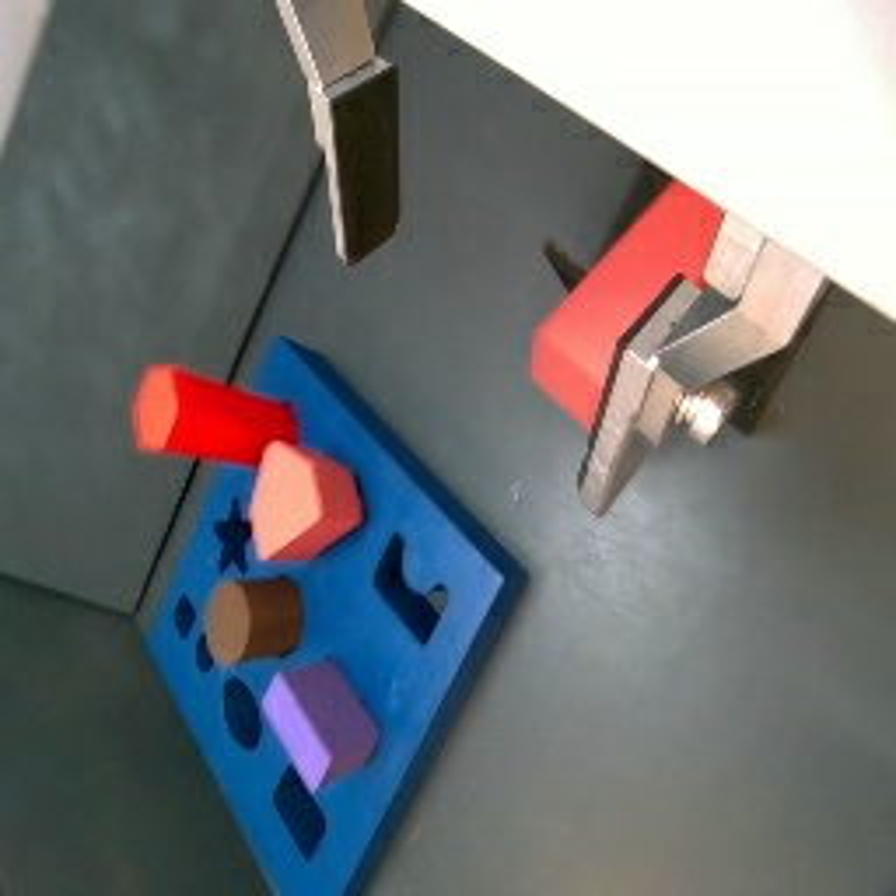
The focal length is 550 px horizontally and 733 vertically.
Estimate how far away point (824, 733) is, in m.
0.279
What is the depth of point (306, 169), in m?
0.470
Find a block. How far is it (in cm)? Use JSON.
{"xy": [316, 715], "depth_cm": 31.8}
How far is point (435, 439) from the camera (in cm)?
40.2
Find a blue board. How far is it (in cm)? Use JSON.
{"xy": [411, 603], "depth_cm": 37.5}
